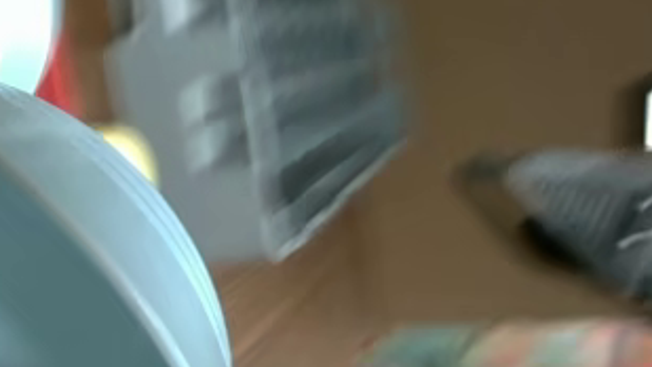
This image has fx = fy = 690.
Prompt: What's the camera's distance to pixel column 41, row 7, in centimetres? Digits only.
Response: 36.0

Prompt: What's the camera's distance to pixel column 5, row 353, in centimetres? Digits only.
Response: 12.6

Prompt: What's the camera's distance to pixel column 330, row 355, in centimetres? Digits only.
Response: 73.7

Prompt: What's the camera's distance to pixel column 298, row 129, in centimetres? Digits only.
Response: 47.6

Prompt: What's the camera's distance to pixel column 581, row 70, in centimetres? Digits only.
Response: 72.9

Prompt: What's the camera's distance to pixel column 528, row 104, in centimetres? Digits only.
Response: 74.8

